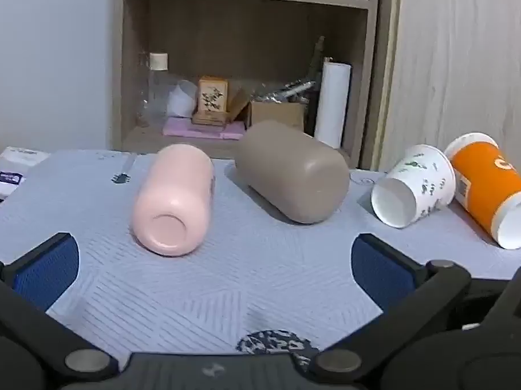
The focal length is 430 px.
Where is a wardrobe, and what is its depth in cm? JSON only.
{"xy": [489, 48], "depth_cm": 69.2}
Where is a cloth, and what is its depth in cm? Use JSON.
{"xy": [267, 281], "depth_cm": 30.5}
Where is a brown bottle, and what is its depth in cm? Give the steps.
Location: (302, 175)
Edge pixels: (269, 200), (314, 139)
Size in the image = √((314 − 269)² + (200 − 139)²) = 76 px
True size ≈ 7.1 cm
Depth = focal length × true size ÷ size in the image = 430 × 7.1 ÷ 76 = 40.2 cm
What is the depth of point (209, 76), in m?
1.08
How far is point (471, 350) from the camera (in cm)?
5.5
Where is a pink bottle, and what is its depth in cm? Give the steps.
Location: (171, 214)
Edge pixels: (140, 189), (210, 210)
Size in the image = √((210 − 140)² + (210 − 189)²) = 73 px
True size ≈ 5.6 cm
Depth = focal length × true size ÷ size in the image = 430 × 5.6 ÷ 73 = 33.0 cm
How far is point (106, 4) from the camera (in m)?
1.11
